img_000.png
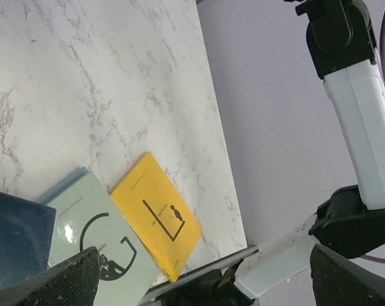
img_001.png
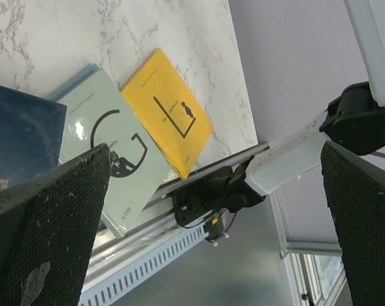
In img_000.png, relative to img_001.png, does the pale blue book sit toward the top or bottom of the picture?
bottom
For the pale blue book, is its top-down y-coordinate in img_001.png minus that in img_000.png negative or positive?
negative
